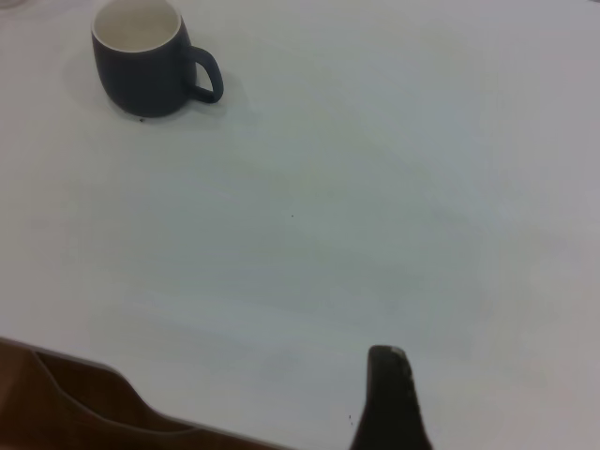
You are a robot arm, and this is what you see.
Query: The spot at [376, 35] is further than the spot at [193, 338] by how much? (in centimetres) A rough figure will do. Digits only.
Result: 18
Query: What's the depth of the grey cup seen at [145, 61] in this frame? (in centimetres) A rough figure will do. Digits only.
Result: 51
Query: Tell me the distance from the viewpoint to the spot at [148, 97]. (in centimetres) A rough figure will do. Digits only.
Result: 55
